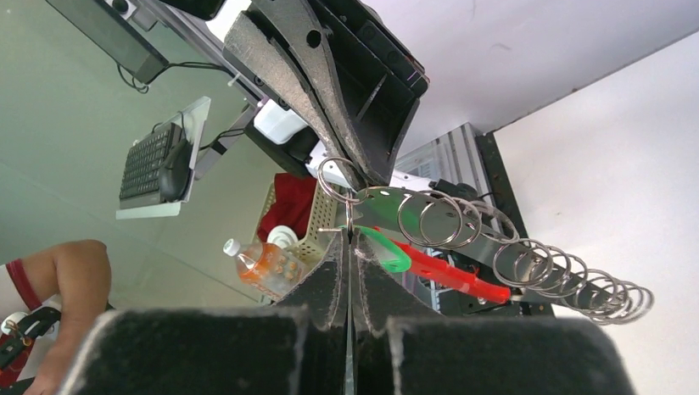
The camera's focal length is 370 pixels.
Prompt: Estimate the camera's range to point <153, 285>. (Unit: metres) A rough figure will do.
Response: 1.66m

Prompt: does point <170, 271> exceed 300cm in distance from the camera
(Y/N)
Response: N

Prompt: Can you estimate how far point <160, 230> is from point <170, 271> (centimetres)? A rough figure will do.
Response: 26cm

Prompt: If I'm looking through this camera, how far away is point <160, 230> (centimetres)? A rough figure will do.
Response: 145cm

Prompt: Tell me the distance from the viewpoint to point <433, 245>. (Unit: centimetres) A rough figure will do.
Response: 14cm

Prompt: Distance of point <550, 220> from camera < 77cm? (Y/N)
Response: Y

